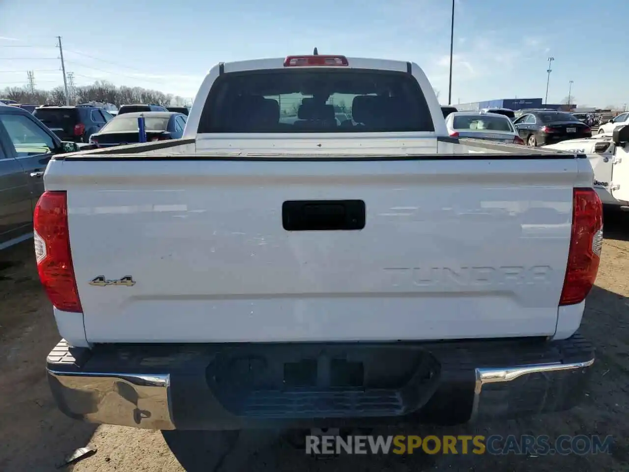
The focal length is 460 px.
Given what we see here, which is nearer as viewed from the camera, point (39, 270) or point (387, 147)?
point (39, 270)

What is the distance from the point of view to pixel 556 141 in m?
17.8

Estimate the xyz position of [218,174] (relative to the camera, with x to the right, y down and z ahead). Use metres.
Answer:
(-0.36, -0.23, 1.76)

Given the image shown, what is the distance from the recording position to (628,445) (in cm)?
265

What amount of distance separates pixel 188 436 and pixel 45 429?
0.91 metres

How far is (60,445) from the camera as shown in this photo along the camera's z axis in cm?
270

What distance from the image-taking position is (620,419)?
2.89 metres

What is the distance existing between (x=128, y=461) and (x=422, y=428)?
1719 mm

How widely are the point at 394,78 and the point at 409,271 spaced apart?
2375mm

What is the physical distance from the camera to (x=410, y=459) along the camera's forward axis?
2.57 meters

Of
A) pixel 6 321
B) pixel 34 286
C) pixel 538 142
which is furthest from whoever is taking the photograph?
pixel 538 142

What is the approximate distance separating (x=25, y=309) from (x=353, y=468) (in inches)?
149

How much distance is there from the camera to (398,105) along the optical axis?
3.72 m

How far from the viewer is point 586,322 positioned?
4.20 metres

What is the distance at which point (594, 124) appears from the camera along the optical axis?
115ft

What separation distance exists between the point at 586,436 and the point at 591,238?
1.59 metres

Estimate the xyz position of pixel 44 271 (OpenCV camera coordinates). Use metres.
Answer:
(-1.08, 0.14, 1.85)

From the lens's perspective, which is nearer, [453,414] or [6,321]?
[453,414]

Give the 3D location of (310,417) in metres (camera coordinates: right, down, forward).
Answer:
(-0.02, 0.74, 1.89)

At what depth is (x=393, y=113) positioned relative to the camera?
145 inches

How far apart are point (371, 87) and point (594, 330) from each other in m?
2.87

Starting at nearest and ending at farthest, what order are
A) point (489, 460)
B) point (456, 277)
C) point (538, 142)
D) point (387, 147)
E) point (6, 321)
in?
point (456, 277) → point (489, 460) → point (387, 147) → point (6, 321) → point (538, 142)
